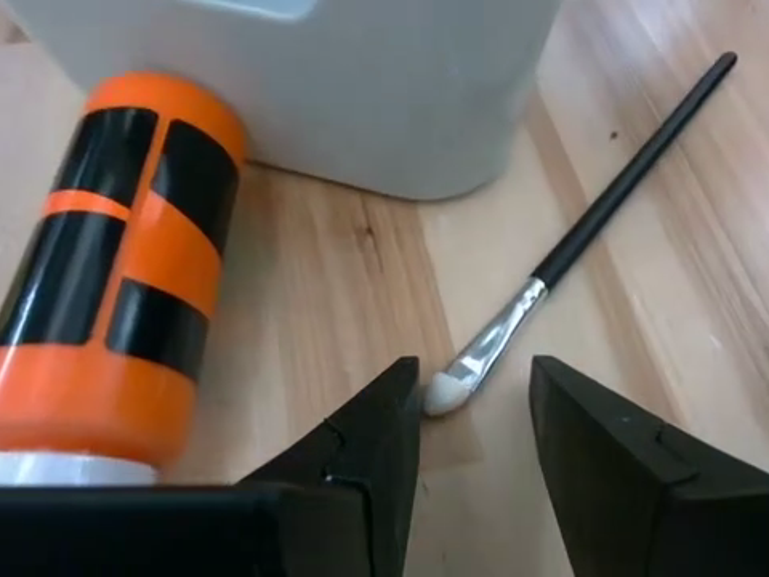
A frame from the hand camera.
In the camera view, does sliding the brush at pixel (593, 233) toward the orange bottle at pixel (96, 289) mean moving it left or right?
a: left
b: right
a
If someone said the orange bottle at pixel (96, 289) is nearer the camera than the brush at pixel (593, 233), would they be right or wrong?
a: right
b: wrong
a
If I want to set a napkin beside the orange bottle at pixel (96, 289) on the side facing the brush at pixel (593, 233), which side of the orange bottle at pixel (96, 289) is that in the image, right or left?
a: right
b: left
a
